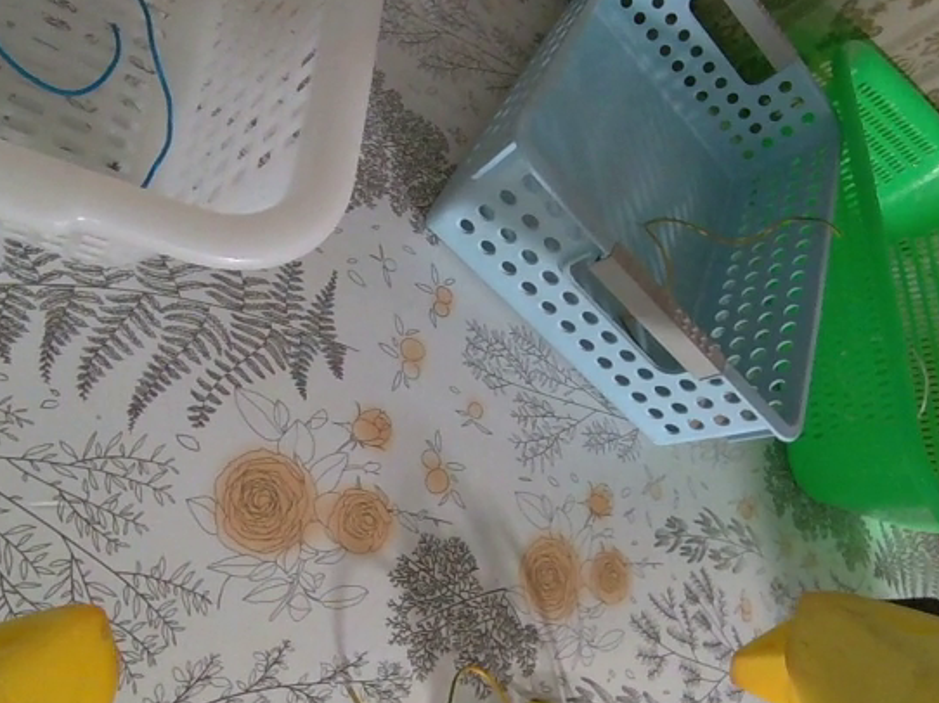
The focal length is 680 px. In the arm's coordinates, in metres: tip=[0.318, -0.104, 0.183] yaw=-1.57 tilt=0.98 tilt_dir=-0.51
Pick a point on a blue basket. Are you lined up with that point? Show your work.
Blue basket: at (629, 125)
Spot straight below the gripper: (154, 639)
Gap right in the picture ≈ 0.266 m
Gap up in the picture ≈ 0.330 m
Picture right, in the arm's axes = (cos(yaw), sin(yaw)) = (cos(-1.57), sin(-1.57)) = (0.001, -1.000)
Picture up, in the arm's axes = (-sin(yaw), cos(yaw)) = (1.000, 0.001)
Move = gap right × picture right + gap up × picture up = 0.266 × (0.001, -1.000) + 0.330 × (1.000, 0.001) = (0.330, -0.266) m
Target = tip + move = (0.318, -0.104) + (0.330, -0.266) = (0.648, -0.370) m
Distance to move = √(0.330² + (-0.266)²) = 0.424 m
Lined up (within 0.02 m)? 0.424 ≥ 0.02, so no
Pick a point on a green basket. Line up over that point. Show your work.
Green basket: at (891, 447)
Spot straight below the gripper: (154, 639)
Gap right in the picture ≈ 0.379 m
Gap up in the picture ≈ 0.101 m
Picture right, in the arm's axes = (cos(yaw), sin(yaw)) = (cos(-1.57), sin(-1.57)) = (0.001, -1.000)
Picture up, in the arm's axes = (-sin(yaw), cos(yaw)) = (1.000, 0.001)
Move = gap right × picture right + gap up × picture up = 0.379 × (0.001, -1.000) + 0.101 × (1.000, 0.001) = (0.101, -0.379) m
Target = tip + move = (0.318, -0.104) + (0.101, -0.379) = (0.419, -0.483) m
Distance to move = √(0.101² + (-0.379)²) = 0.392 m
Lined up already (within 0.02 m)? 0.392 ≥ 0.02, so no
